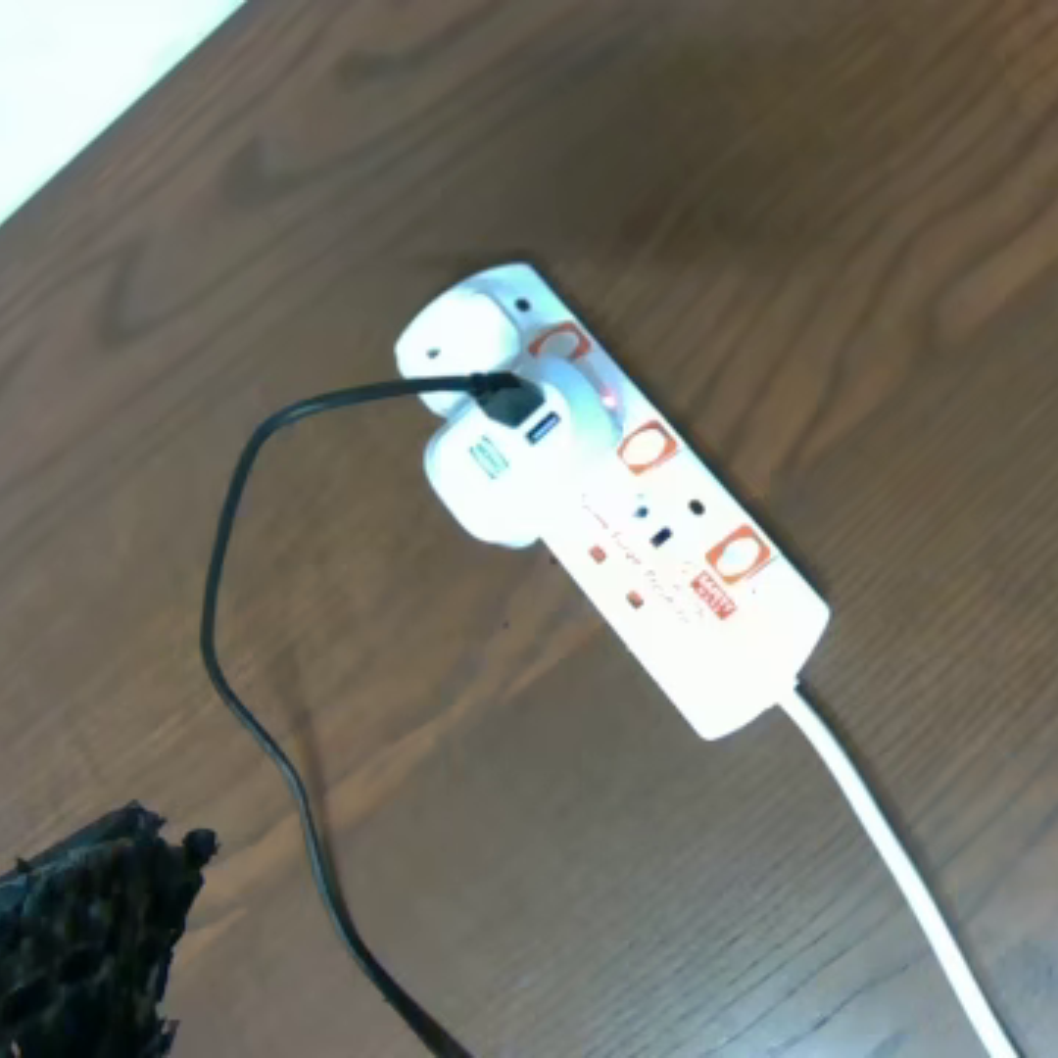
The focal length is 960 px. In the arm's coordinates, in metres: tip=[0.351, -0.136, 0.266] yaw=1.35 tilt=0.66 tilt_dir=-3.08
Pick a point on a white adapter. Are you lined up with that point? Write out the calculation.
White adapter: at (586, 480)
Where the gripper would land if it went straight down: (777, 760)
Gap right in the picture ≈ -0.065 m
Gap up in the picture ≈ 0.102 m
Picture right, in the arm's axes = (cos(yaw), sin(yaw)) = (cos(1.35), sin(1.35)) = (0.219, 0.976)
Picture up, in the arm's axes = (-sin(yaw), cos(yaw)) = (-0.976, 0.219)
Move = gap right × picture right + gap up × picture up = -0.065 × (0.219, 0.976) + 0.102 × (-0.976, 0.219) = (-0.114, -0.041) m
Target = tip + move = (0.351, -0.136) + (-0.114, -0.041) = (0.237, -0.177) m
Distance to move = √((-0.114)² + (-0.041)²) = 0.121 m
Lined up (within 0.02 m)? 0.121 ≥ 0.02, so no
